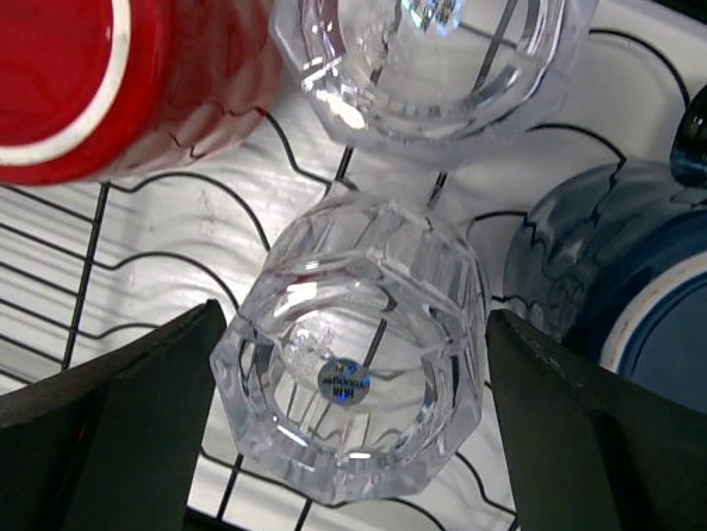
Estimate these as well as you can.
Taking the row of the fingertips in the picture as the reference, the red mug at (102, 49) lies above it.
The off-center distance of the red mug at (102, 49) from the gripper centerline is 5.5 centimeters to the left.
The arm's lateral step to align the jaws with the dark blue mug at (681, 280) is 7.3 centimeters to the right.
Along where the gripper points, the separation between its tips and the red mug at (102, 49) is 2.9 centimeters.
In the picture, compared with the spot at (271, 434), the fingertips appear higher.
